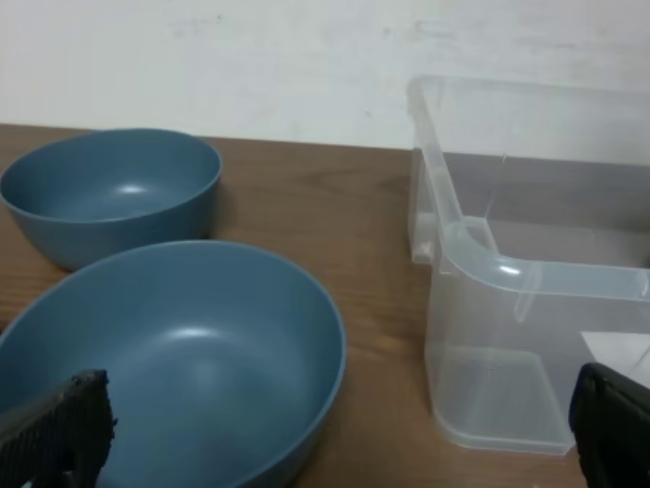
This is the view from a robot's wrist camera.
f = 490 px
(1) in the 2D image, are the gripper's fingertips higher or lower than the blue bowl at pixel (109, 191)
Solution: lower
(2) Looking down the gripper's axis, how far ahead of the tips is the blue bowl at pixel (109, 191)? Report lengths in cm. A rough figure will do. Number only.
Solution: 36
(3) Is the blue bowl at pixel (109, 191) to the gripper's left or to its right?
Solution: left
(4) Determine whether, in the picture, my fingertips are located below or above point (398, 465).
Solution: above
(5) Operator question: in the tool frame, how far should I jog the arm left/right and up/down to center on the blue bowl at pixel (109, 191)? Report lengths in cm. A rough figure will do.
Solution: left: 21 / down: 10
